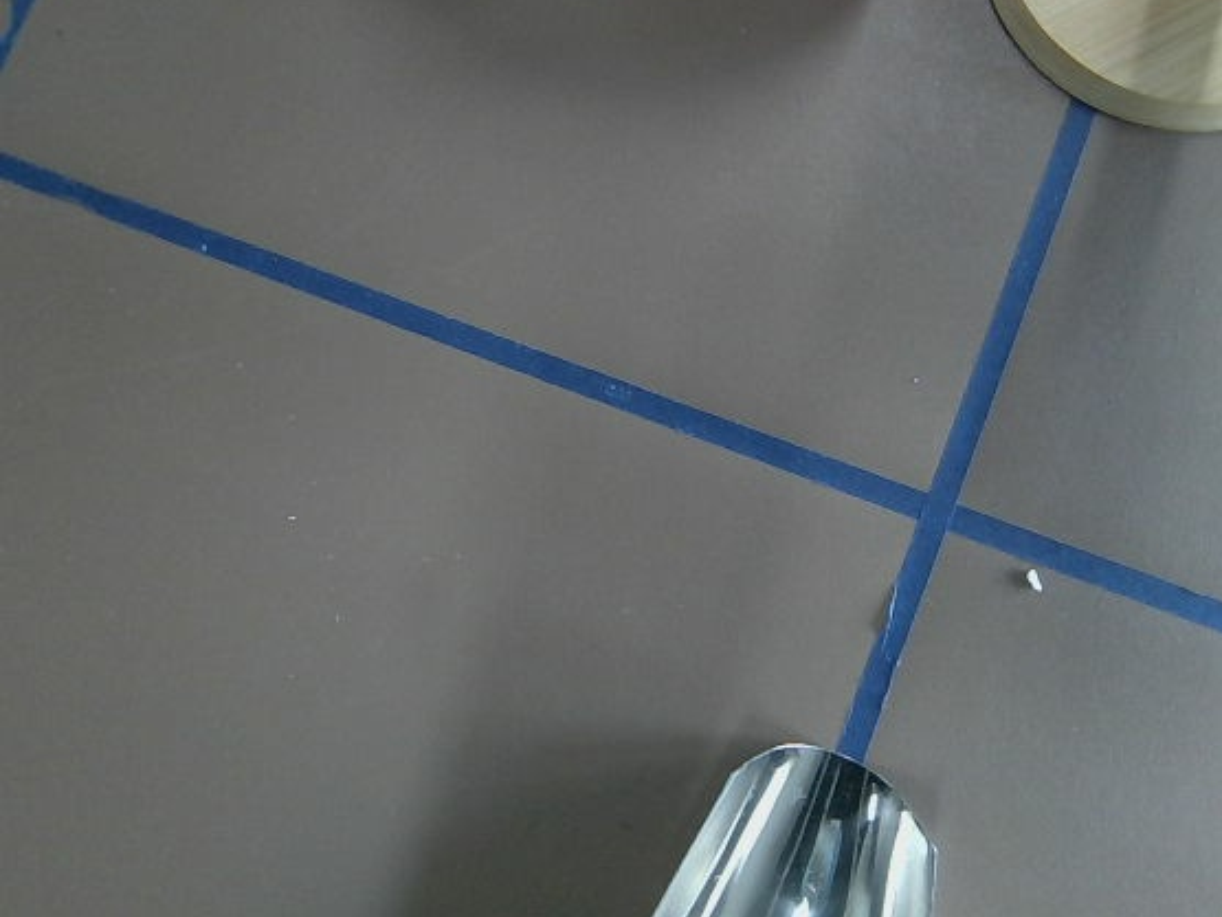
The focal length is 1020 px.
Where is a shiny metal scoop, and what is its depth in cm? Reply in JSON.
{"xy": [807, 863], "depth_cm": 32.7}
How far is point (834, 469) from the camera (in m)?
0.359
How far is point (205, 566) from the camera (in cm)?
36.7
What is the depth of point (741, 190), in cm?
37.3
